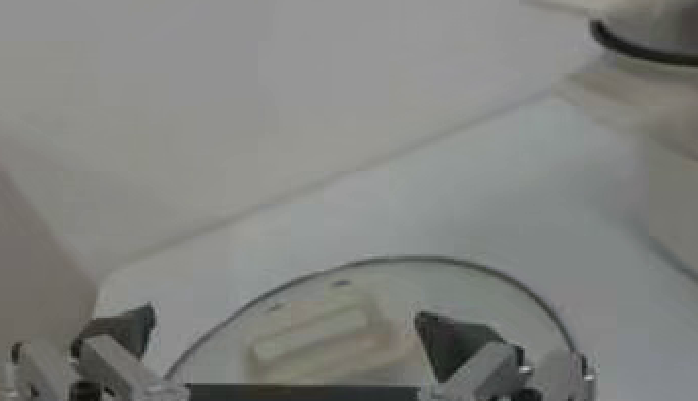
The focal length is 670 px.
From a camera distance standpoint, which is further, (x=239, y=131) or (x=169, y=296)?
(x=239, y=131)

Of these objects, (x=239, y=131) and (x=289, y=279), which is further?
(x=239, y=131)

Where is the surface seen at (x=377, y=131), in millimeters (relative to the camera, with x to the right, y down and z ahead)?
(27, -71, 687)

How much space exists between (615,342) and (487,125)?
32.8 cm

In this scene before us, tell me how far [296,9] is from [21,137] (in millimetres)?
295

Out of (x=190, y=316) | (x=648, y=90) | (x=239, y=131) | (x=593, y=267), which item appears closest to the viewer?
(x=648, y=90)

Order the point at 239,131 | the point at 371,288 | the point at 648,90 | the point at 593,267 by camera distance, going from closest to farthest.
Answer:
the point at 648,90 < the point at 593,267 < the point at 371,288 < the point at 239,131

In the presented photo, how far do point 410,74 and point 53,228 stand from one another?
39.5 centimetres

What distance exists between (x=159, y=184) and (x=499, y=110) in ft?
1.164

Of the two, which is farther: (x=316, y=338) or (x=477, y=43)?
(x=477, y=43)

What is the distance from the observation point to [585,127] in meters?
0.618

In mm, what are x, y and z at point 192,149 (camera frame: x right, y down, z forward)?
(-158, -51, 656)

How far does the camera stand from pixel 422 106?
2.253ft

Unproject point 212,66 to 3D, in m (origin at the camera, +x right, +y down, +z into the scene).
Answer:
(-0.132, -0.129, 0.628)

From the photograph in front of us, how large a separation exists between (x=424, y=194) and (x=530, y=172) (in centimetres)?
9.0

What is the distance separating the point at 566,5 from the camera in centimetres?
32.6

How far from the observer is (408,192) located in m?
0.623

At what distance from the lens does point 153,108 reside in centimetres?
63.2

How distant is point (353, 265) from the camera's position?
543 millimetres

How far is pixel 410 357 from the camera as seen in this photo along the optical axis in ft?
1.338

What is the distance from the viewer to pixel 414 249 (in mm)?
541

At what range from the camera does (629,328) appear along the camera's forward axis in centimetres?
40.2

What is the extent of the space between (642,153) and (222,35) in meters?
0.374
